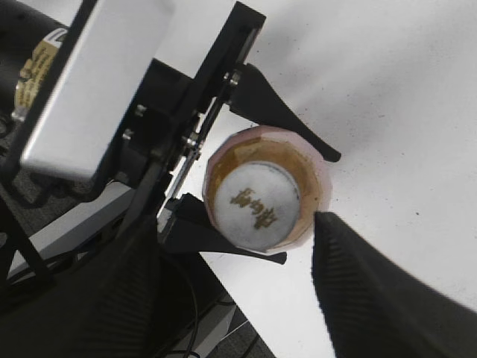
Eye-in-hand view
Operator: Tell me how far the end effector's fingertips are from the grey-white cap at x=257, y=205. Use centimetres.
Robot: 1.4 centimetres
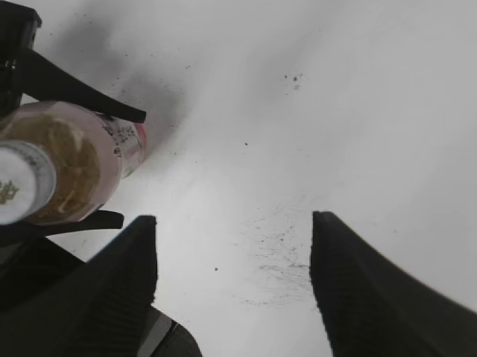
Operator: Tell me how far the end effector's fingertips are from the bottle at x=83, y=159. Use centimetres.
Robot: 11.2 centimetres
